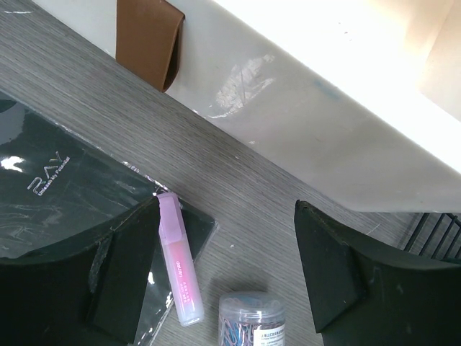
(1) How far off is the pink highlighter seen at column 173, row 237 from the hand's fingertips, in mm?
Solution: 120 millimetres
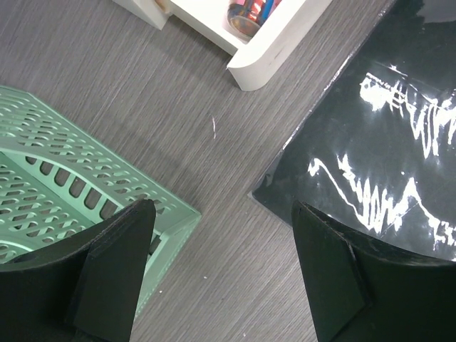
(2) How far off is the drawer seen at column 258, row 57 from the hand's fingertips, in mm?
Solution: 120 millimetres
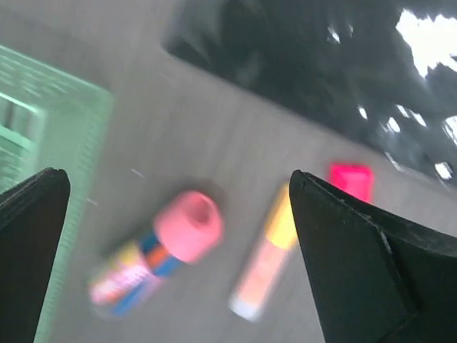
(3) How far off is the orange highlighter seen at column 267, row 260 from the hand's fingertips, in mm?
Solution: 173 millimetres
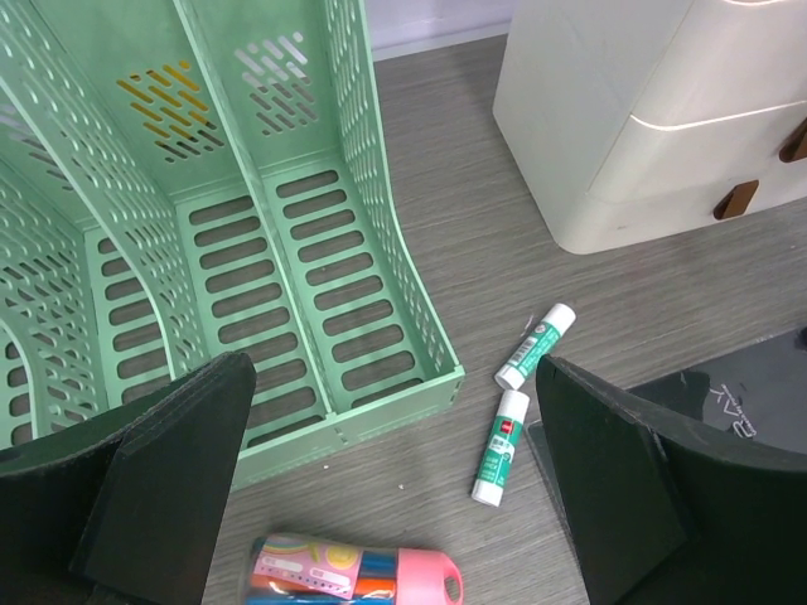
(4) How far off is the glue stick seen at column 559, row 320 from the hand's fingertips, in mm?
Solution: 264 millimetres
